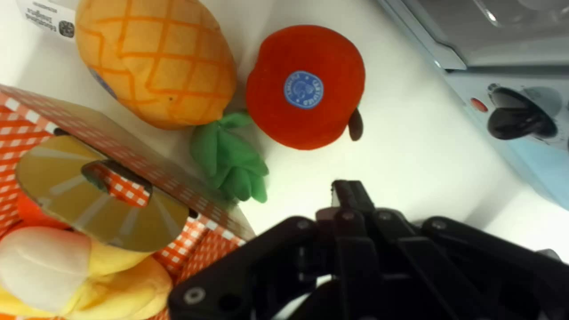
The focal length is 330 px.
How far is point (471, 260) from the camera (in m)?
0.107
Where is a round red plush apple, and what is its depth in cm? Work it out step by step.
Pixel: (306, 89)
Endpoints: (301, 149), (309, 25)
Size in the image = sqrt((309 - 301)^2 + (149 - 25)^2) = 124 px
Physical size: about 7.5 cm
Distance = focal length * physical size / size in the image = 330 * 7.5 / 124 = 20.0 cm
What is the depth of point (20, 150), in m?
0.214
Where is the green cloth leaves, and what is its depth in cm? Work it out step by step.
Pixel: (235, 160)
Endpoints: (203, 171), (260, 153)
Size in the image = sqrt((260 - 203)^2 + (171 - 153)^2) = 60 px
Physical size: about 4.4 cm
Distance = focal length * physical size / size in the image = 330 * 4.4 / 60 = 24.2 cm
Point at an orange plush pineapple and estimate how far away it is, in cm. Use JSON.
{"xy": [155, 66], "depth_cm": 17.8}
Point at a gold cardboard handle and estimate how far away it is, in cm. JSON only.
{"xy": [98, 215], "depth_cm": 15.0}
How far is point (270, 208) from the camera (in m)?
0.284
